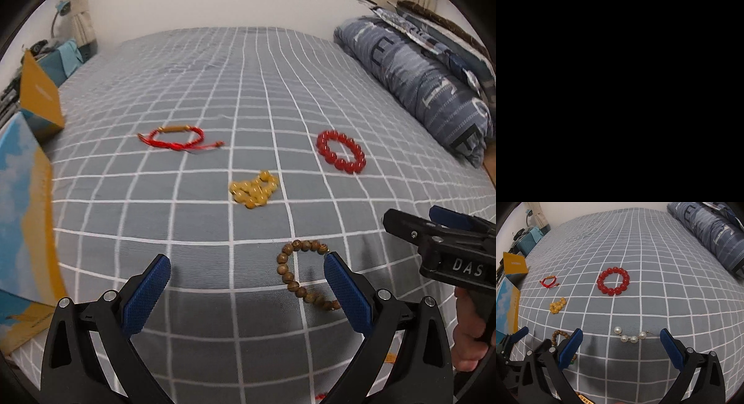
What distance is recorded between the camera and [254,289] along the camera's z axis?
5.01 inches

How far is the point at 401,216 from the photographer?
0.331ft

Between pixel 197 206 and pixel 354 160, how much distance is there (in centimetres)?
20.1

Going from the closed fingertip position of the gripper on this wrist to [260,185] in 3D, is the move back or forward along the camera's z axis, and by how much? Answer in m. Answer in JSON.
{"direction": "forward", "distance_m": 0.042}

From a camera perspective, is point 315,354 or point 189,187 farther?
point 189,187

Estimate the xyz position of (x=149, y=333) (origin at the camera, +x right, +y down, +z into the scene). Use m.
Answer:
(-0.071, 0.094, 0.102)

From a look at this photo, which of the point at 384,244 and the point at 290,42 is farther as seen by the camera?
the point at 290,42

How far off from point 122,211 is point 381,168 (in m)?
0.315

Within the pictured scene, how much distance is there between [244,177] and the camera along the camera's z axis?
7.10 inches

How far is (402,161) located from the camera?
229mm

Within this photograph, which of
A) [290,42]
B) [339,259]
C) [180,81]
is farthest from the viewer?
[290,42]

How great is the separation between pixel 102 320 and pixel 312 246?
0.146 metres

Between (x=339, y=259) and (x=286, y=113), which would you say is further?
(x=286, y=113)

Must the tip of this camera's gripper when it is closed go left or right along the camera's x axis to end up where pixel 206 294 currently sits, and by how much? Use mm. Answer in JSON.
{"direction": "left", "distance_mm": 28}

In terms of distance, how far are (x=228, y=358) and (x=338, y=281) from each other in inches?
3.49

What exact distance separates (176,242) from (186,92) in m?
0.297

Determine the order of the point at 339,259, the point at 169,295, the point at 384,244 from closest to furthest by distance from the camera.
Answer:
the point at 339,259, the point at 169,295, the point at 384,244

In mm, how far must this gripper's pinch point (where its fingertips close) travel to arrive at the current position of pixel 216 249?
25

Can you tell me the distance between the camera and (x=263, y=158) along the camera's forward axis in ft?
0.653

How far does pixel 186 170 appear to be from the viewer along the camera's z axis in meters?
0.181

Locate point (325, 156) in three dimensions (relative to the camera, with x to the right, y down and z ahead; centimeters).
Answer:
(9.4, -5.7, 21.0)

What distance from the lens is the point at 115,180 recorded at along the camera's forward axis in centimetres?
17.0

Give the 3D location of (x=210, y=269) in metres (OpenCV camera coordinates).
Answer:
(-0.027, 0.048, 0.133)

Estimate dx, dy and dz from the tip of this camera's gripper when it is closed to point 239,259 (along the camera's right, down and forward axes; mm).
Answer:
(-5, 6, 8)

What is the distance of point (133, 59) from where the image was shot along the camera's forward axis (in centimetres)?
49.7

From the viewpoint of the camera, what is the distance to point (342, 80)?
45.1cm

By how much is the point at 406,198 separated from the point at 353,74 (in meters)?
0.624
